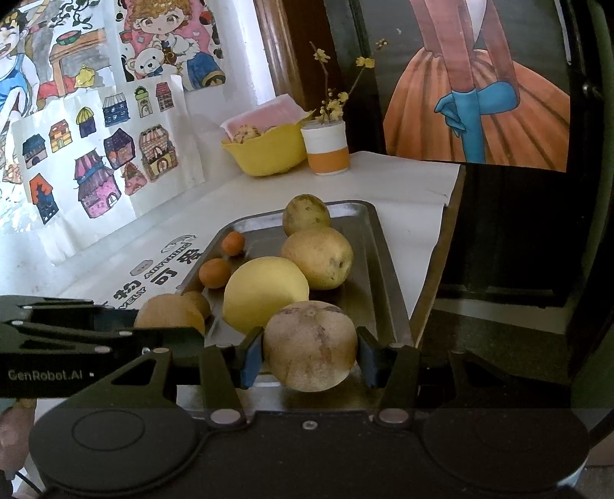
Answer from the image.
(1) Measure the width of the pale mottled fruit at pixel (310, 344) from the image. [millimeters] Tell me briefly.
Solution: The breadth of the pale mottled fruit at pixel (310, 344) is about 42 millimeters.
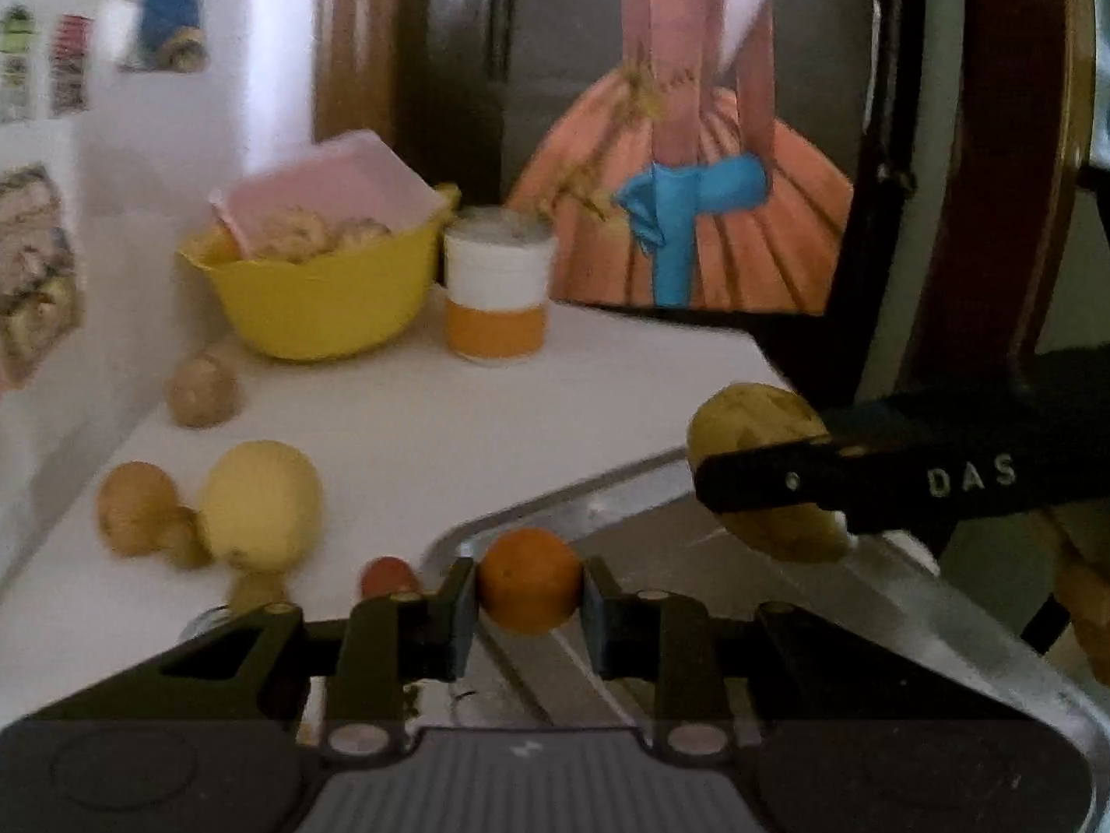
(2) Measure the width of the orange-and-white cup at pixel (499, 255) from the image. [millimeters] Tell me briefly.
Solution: The breadth of the orange-and-white cup at pixel (499, 255) is about 74 millimeters.
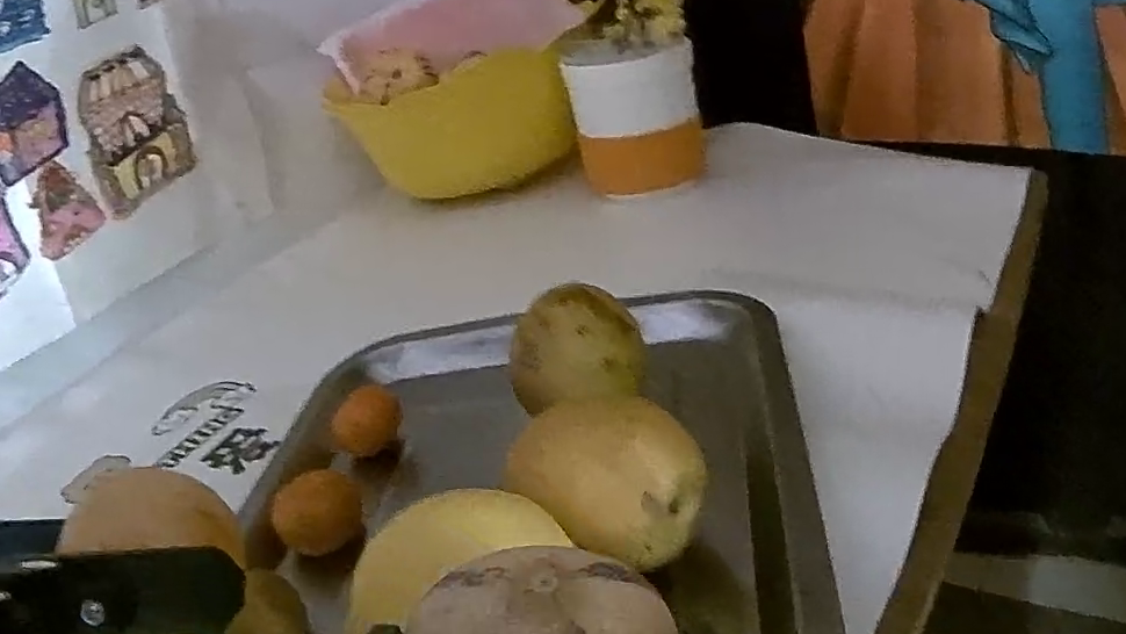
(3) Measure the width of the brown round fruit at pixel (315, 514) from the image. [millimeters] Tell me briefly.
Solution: The breadth of the brown round fruit at pixel (315, 514) is about 33 millimeters.
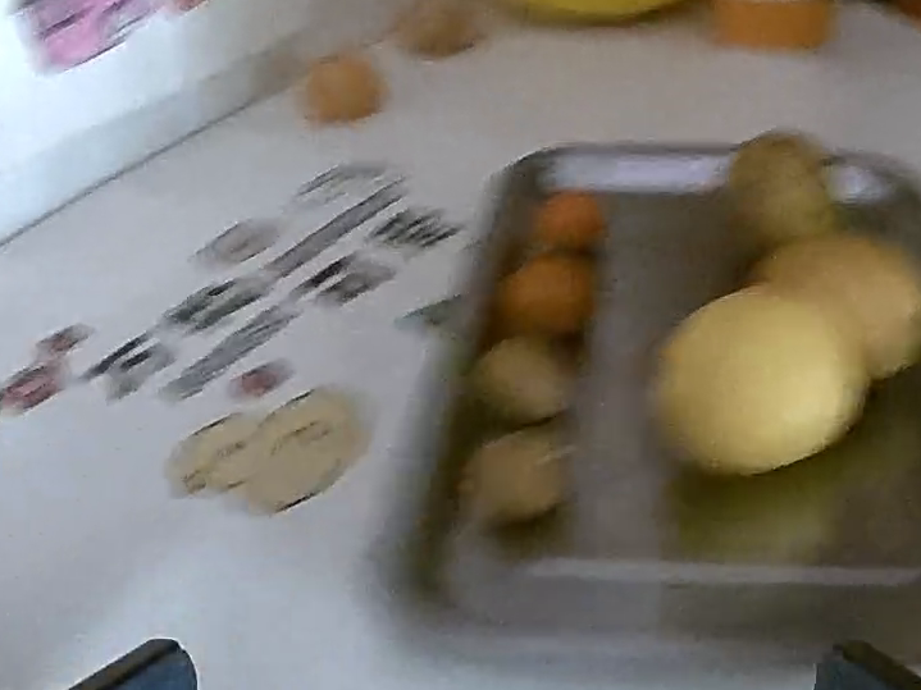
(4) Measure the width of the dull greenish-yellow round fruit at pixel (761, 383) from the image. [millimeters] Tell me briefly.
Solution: The breadth of the dull greenish-yellow round fruit at pixel (761, 383) is about 65 millimeters.
